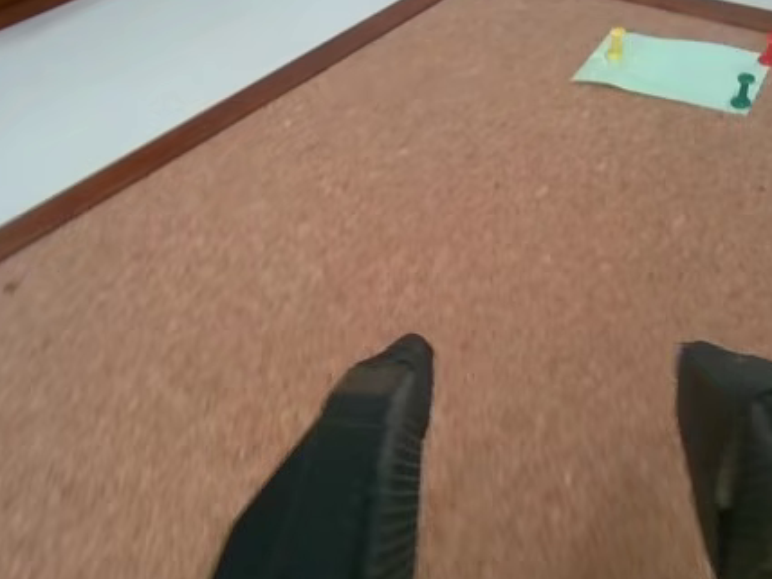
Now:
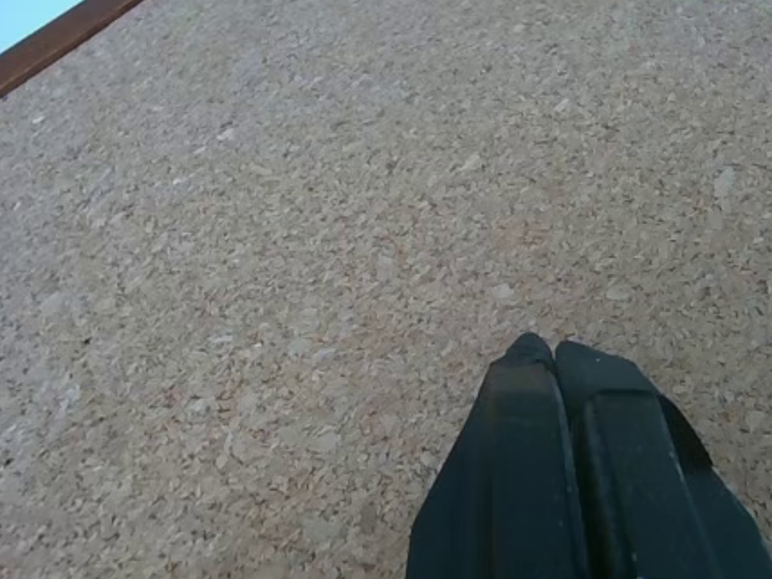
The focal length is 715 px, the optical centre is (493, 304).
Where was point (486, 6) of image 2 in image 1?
[568, 96]
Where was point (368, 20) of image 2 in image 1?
[494, 94]
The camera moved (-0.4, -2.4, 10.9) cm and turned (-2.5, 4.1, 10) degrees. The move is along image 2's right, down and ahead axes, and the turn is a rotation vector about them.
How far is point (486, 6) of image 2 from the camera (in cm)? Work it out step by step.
Match in image 1: (568, 96)
Lens distortion: small
With the camera's turn undone = (568, 96) rotated by (2.5, -4.1, -10) degrees = (477, 57)
Disparity in y = 57 - 6 = 51 px
Pixels from centre = 57 - 304 = -247 px
Depth = (focal length × move down - pixels from centre × move ahead) / disparity = (715 × (-2.4) - (-247) × 10.9) / 51 = (-1716 - (-2692.3)) / 51 = 976.3 / 51 = 19.1 cm
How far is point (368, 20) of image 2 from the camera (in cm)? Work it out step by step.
Match in image 1: (494, 94)
Lens distortion: small
With the camera's turn undone = (494, 94) rotated by (2.5, -4.1, -10) degrees = (403, 66)
Disparity in y = 66 - 20 = 46 px
Pixels from centre = 66 - 304 = -238 px
Depth = (focal length × move down - pixels from centre × move ahead) / disparity = (715 × (-2.4) - (-238) × 10.9) / 46 = (-1716 - (-2594.2)) / 46 = 878.2 / 46 = 19.1 cm
